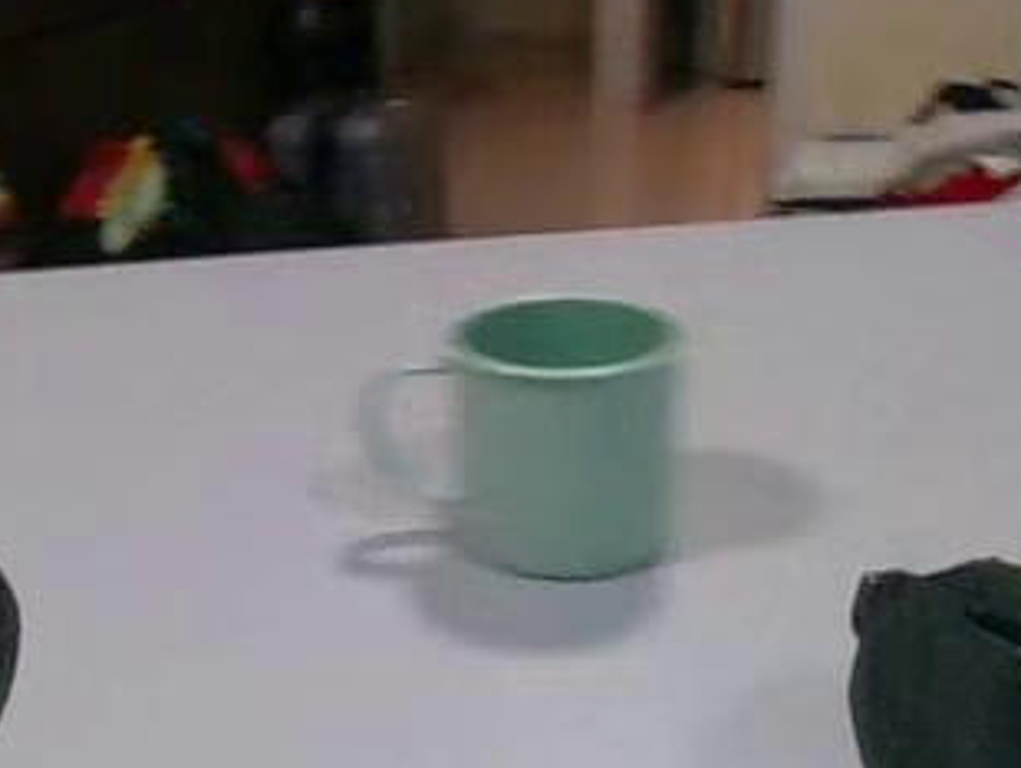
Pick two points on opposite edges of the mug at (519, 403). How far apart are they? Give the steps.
True span ≈ 9.5 cm
Opposite edges: (505, 567), (528, 301)
Span in the image = sqrt((528 - 505)^2 + (567 - 301)^2) = 267 px
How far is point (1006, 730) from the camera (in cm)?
8.0
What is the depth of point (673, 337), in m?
0.45
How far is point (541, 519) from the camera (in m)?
0.44
